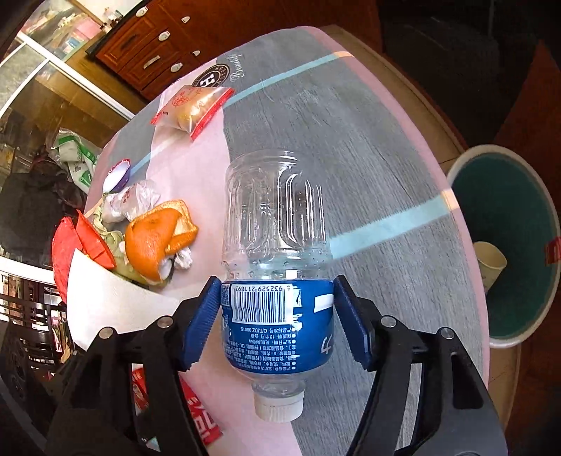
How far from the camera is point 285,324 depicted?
80 mm

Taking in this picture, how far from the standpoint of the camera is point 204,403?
5.55 inches

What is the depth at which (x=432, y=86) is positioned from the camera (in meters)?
0.45

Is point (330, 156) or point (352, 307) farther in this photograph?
point (330, 156)

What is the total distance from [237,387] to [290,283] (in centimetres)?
12.6

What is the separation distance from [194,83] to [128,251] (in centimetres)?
29.1

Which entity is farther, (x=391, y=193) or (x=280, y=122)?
(x=280, y=122)

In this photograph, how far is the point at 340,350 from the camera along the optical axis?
0.400ft

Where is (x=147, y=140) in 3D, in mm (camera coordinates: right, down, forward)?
(-210, -138, 283)

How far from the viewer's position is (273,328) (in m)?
0.08

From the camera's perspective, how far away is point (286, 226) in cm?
8.8

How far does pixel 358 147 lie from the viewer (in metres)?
0.15

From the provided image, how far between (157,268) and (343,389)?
16.5cm

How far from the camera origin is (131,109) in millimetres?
909

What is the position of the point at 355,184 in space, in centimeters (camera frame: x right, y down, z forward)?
(5.7, -3.0, 14.7)

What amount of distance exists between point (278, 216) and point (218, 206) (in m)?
0.11

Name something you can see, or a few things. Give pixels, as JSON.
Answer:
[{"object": "bottle", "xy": [276, 280]}]
